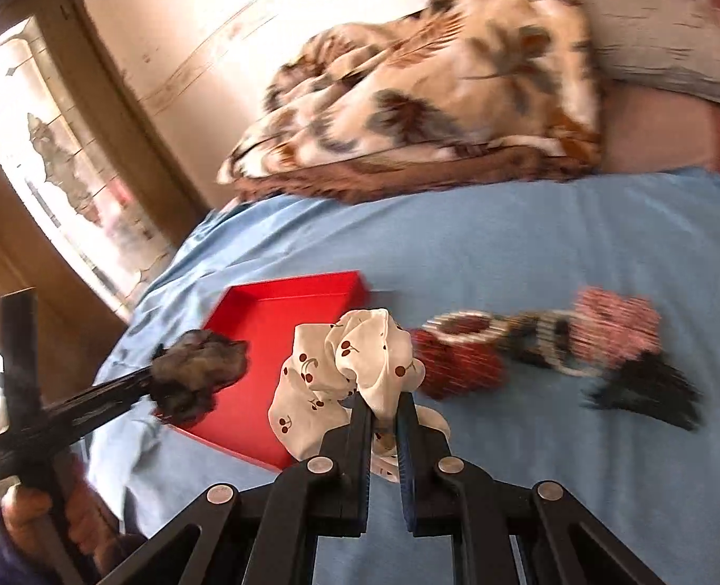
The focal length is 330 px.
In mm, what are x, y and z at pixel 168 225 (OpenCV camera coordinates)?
(-755, -275, 1106)

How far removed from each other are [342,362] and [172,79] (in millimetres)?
1337

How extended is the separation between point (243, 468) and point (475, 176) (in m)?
0.515

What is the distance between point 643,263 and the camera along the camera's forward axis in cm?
24.9

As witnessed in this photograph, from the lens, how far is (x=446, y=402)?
0.255 metres

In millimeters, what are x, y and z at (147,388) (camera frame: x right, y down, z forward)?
(-157, 66, 192)

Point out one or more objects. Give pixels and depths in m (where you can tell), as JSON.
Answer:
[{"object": "white cherry-print scrunchie", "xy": [347, 363]}, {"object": "red scrunchie", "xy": [458, 358], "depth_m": 0.247}]

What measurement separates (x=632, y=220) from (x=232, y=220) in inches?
29.99

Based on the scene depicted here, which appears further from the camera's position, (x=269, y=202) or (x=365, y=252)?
(x=269, y=202)

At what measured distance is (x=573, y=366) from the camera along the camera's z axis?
22.3cm

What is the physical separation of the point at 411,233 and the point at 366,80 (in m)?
0.299

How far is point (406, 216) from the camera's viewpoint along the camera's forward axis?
488mm

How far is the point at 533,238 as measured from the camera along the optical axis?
1.133ft

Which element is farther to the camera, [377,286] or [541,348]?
[377,286]

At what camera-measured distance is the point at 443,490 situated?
0.067m

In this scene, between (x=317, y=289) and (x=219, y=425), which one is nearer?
(x=219, y=425)

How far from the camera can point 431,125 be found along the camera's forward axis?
42.8cm

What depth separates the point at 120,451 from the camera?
367 millimetres
